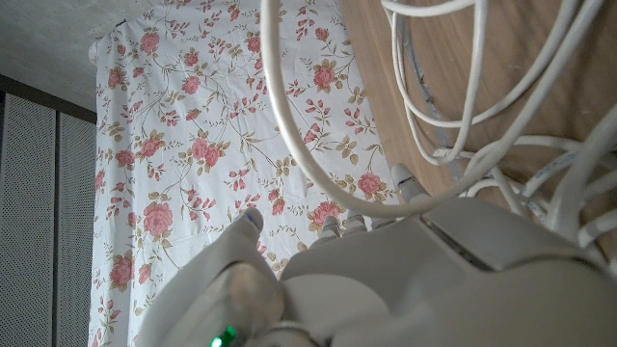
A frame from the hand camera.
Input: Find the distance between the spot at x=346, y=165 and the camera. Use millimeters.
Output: ~507 mm
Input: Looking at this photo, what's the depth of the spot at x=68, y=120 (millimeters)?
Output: ~1262 mm
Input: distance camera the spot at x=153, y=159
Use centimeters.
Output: ~61.6 cm
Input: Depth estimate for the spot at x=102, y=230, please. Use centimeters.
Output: ~60.3 cm
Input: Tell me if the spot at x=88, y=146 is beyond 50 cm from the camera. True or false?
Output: true
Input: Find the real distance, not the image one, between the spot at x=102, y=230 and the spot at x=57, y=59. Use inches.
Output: ~39.4 in
